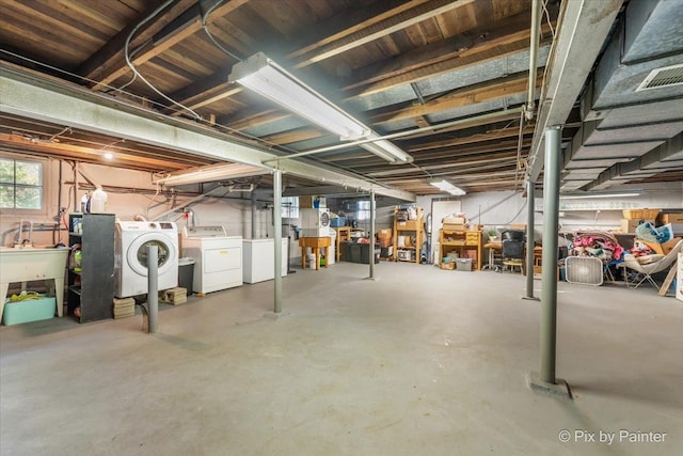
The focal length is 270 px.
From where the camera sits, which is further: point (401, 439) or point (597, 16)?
point (401, 439)

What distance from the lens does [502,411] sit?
179 centimetres

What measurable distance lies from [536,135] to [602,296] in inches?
156

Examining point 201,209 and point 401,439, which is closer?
point 401,439

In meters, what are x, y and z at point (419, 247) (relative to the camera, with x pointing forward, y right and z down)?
(8.56, 2.47, 0.61)

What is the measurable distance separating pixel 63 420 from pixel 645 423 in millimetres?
3641

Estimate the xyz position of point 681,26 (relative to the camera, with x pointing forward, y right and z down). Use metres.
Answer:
(1.00, 1.25, -0.74)

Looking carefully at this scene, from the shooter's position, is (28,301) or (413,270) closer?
(28,301)

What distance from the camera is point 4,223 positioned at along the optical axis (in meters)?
3.88

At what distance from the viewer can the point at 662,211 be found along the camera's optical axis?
241 inches

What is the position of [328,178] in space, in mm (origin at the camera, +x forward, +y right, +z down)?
(4613, -227, -834)

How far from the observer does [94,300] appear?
348 cm

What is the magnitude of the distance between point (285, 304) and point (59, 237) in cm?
384

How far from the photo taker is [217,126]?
9.49 feet

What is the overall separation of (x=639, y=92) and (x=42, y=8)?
10.6 feet

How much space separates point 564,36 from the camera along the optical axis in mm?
1169

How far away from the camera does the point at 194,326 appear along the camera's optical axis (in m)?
3.28

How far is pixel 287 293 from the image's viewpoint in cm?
482

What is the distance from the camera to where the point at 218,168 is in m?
4.34

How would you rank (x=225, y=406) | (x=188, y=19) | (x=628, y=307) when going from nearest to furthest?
(x=188, y=19), (x=225, y=406), (x=628, y=307)

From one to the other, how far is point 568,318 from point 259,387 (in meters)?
3.87

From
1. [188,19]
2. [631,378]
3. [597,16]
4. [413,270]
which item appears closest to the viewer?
[597,16]

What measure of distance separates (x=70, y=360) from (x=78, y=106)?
7.19ft
